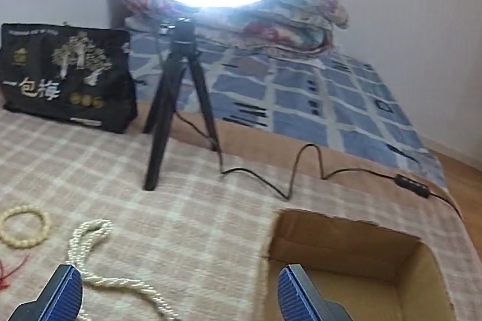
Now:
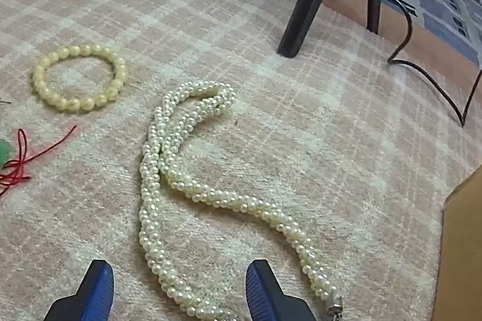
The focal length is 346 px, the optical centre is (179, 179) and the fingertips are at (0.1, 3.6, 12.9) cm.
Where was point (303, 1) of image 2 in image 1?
[154, 151]
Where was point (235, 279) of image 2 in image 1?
[122, 319]
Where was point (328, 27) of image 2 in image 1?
[179, 160]
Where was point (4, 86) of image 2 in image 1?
out of view
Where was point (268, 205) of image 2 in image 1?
[135, 281]
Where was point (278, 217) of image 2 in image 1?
[141, 286]
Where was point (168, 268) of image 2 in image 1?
[86, 317]
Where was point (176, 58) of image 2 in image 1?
[78, 207]
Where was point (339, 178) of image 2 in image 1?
[178, 260]
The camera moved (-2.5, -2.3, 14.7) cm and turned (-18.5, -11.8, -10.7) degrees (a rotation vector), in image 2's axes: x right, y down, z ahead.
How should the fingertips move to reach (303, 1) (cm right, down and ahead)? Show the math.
Same point in image 1: (154, 151)
Lens distortion: too large to triangulate
Depth ≈ 22.2 cm
Right of the camera ≈ 9.3 cm
Down from the camera ≈ -13.4 cm
Offset = (right, down, depth) − fingertips = (9.3, -13.4, 22.2) − (0.1, 3.6, 12.9) = (9.2, -17.0, 9.3) cm
Would the fingertips close on that exact spot? no
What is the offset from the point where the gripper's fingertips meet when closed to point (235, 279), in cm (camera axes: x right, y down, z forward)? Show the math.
Same point in image 1: (122, 319)
Lens distortion: too large to triangulate
Depth ≈ 13.7 cm
Right of the camera ≈ 2.3 cm
Down from the camera ≈ 4.1 cm
Offset = (right, down, depth) − fingertips = (2.3, 4.1, 13.7) − (0.1, 3.6, 12.9) = (2.2, 0.5, 0.8) cm
Would the fingertips close on that exact spot? maybe
